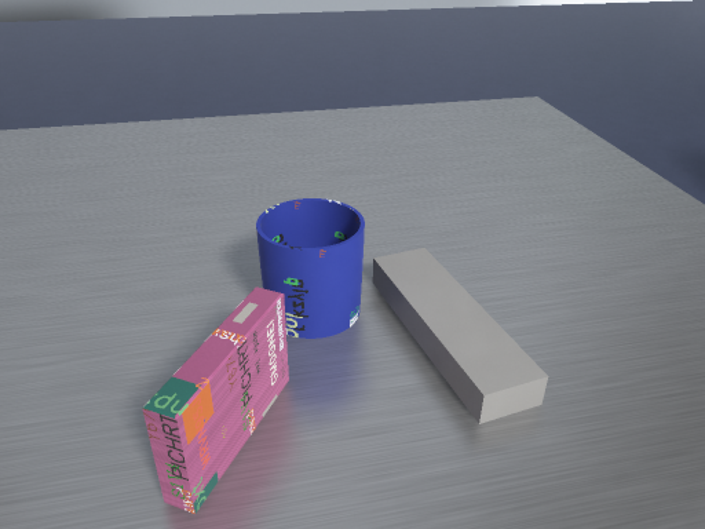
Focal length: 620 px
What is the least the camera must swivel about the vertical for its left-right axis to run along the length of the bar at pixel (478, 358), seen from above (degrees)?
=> 68 degrees
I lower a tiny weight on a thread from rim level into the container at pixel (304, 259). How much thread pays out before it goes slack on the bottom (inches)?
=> 1.8 inches
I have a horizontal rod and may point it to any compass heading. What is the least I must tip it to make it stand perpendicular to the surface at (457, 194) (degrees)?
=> 90 degrees
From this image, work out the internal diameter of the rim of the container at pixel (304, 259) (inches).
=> 1.9 inches
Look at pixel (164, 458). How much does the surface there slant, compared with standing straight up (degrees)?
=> 0 degrees
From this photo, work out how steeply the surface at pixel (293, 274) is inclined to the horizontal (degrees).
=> 89 degrees
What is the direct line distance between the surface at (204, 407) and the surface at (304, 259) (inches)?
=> 3.6 inches
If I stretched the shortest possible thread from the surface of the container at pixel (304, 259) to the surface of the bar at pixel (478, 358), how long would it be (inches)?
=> 0.6 inches
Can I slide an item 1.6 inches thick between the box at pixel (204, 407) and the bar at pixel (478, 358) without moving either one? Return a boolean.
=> true
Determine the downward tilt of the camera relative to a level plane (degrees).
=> 32 degrees
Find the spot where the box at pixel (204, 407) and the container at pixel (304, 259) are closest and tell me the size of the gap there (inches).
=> 1.1 inches
